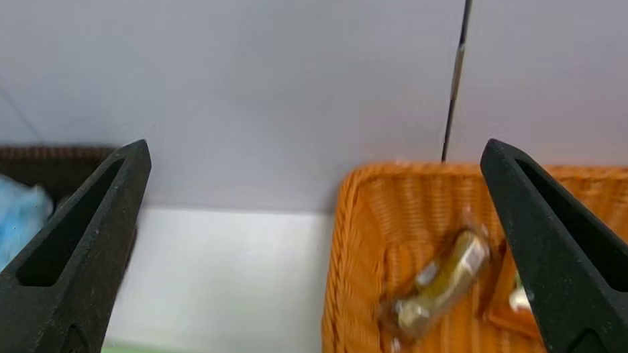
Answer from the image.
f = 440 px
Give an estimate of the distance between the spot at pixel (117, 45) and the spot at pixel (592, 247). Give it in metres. 0.342m.
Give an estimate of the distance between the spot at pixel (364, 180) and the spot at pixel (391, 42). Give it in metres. 0.127m.
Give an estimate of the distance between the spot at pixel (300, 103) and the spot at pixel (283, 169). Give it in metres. 0.088m.
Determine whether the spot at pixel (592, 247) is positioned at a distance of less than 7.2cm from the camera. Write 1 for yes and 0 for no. 0
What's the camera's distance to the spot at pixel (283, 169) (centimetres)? 42.6cm.
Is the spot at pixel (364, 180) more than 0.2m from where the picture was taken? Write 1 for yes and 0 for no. 1
